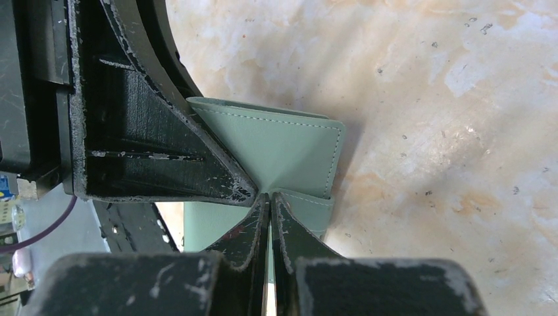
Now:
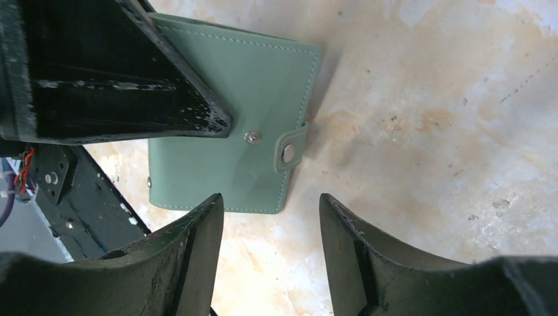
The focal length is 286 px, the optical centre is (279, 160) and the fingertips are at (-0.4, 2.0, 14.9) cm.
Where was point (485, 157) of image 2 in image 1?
[537, 260]
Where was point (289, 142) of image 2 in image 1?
[316, 210]
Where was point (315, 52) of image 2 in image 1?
[339, 128]
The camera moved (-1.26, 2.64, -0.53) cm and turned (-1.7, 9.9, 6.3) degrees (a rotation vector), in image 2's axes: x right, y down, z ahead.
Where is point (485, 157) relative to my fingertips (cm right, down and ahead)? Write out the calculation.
Same point in image 1: (537, 260)
Lens distortion: small
Without the rotation = (537, 260) rotated by (1.7, -9.9, -6.3) degrees = (465, 216)
Shift in y = 216 - 157 = 59 px
Pixels from centre = 216 - 160 = 56 px
Depth = (focal length * move down - pixels from centre * move ahead) / shift = (286 * 2.64 - 56 * (-0.53)) / 59 = (755.04 - (-29.68)) / 59 = 784.72 / 59 = 13.3 cm
Right of the camera ≈ 9.8 cm
Down from the camera ≈ -0.1 cm
From the fingertips = (right, down, depth) - fingertips = (9.8, -0.1, 13.3) - (-0.4, 2.0, 14.9) = (10.2, -2.1, -1.6) cm
Is that point where the fingertips would close? no
